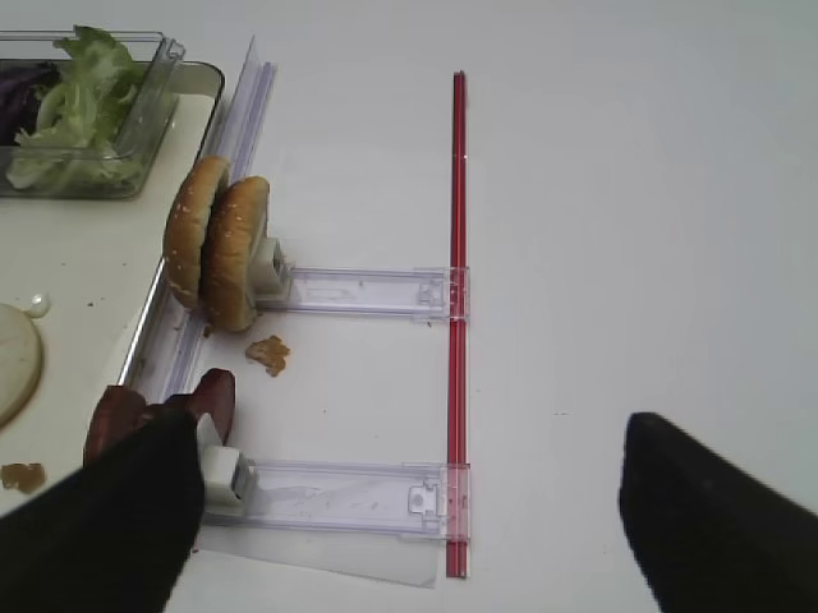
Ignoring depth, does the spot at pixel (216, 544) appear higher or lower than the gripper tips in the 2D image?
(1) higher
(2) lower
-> (2) lower
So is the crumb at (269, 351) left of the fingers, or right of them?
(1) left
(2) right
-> (1) left
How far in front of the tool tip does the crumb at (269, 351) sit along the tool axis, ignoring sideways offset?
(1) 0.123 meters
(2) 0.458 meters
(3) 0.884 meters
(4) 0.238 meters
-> (4) 0.238 meters
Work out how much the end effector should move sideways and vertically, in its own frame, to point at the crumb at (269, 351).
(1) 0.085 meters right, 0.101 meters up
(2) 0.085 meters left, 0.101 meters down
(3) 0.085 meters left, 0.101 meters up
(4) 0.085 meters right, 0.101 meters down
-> (2) 0.085 meters left, 0.101 meters down
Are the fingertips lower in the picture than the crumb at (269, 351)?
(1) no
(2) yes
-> (2) yes
